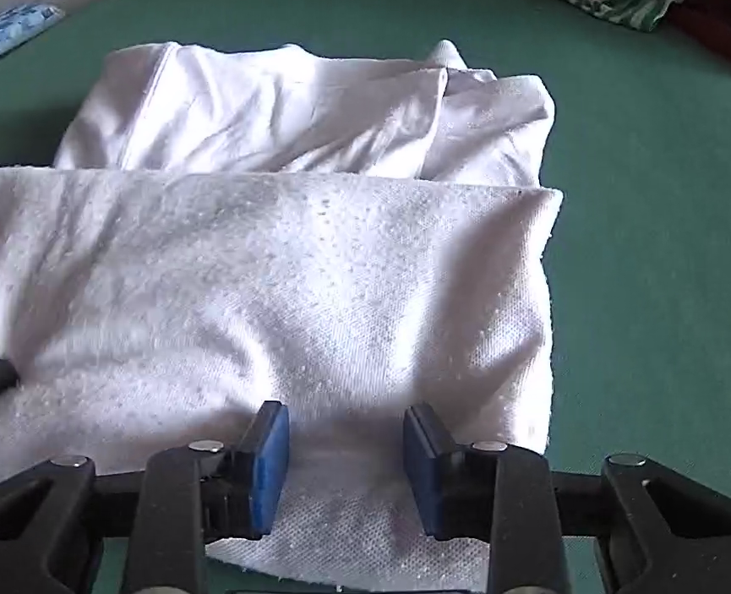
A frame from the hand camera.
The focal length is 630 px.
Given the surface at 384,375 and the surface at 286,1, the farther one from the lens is the surface at 286,1.
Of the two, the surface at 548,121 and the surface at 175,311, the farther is the surface at 548,121.
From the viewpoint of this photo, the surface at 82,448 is 144 mm away.
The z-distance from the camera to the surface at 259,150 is 291 mm.
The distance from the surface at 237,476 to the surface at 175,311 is 76 mm.
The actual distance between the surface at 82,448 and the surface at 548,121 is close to 244 mm.
